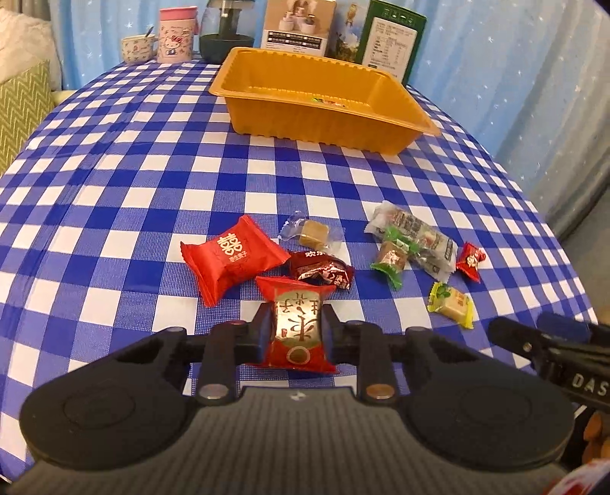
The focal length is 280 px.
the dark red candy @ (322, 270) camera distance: 192 mm.
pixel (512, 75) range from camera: 628 mm.
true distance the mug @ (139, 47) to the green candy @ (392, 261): 679 mm.
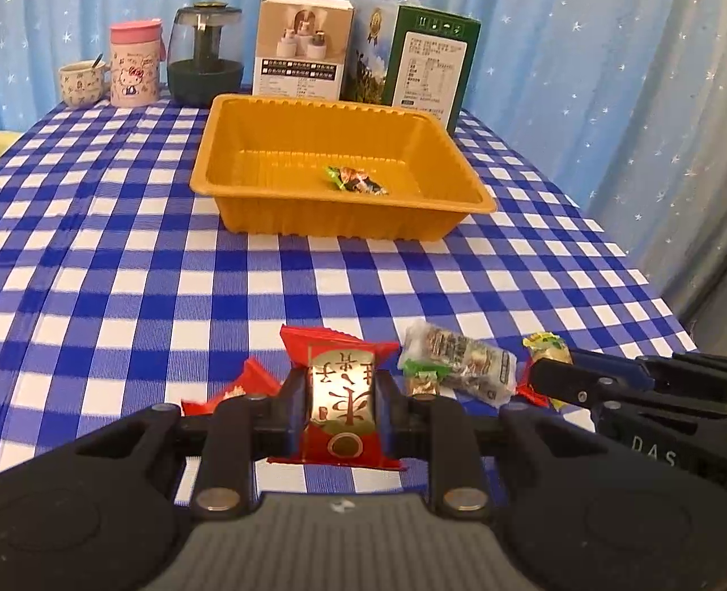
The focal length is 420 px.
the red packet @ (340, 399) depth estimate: 141 mm.
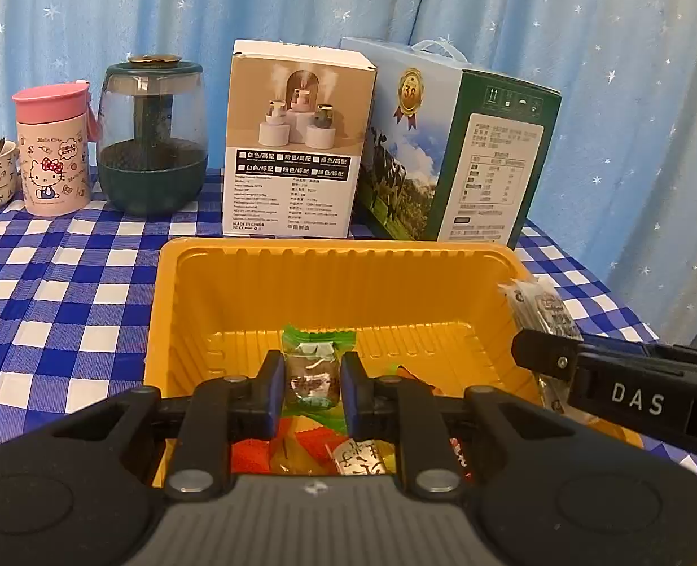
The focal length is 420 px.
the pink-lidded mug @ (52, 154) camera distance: 346 mm.
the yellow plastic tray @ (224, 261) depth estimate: 270 mm.
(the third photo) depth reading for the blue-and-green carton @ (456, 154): 334 mm.
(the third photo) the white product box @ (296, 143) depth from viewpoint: 376 mm.
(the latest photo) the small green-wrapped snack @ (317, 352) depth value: 150 mm.
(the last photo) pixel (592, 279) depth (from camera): 467 mm.
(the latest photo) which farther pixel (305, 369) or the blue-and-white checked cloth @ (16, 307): The blue-and-white checked cloth @ (16, 307).
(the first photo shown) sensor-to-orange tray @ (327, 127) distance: 307 mm.
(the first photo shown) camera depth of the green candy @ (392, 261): 209 mm.
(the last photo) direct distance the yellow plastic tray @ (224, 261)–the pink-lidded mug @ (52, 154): 265 mm.
